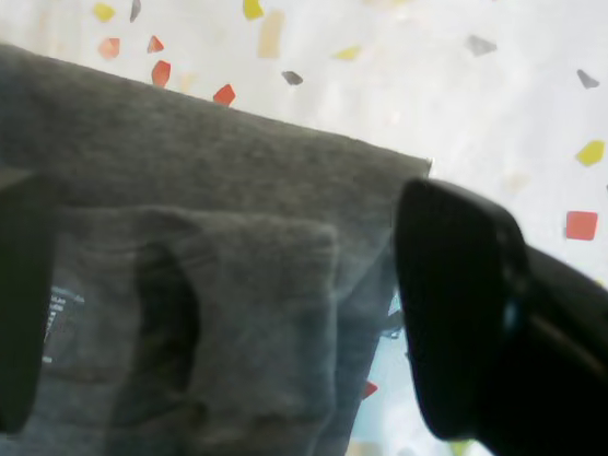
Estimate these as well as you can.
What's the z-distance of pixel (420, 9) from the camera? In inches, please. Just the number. 8.6
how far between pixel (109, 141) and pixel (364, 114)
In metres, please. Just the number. 0.090
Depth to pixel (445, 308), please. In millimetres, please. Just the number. 90
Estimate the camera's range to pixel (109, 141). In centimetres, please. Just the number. 20.4
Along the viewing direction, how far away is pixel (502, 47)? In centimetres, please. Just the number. 21.4
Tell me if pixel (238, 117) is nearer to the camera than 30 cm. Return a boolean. True
